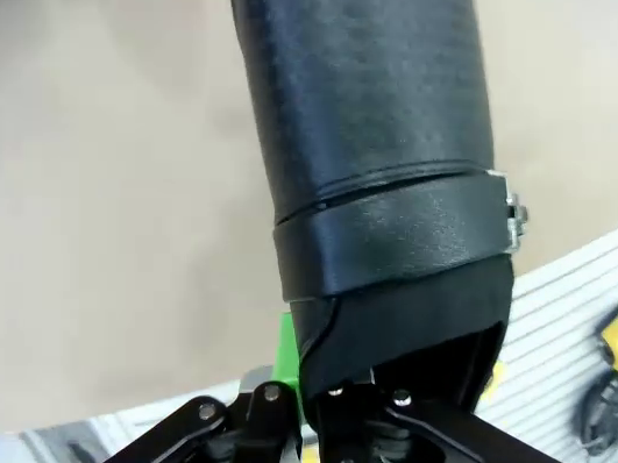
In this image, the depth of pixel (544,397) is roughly 543 millimeters.
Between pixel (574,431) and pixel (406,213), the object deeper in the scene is pixel (574,431).
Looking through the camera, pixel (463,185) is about 96 millimeters away.
